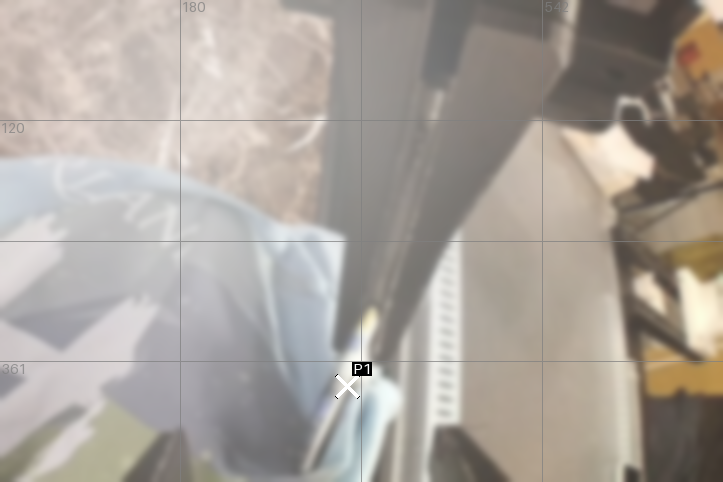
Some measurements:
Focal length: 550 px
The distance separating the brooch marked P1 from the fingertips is 2 centimetres.
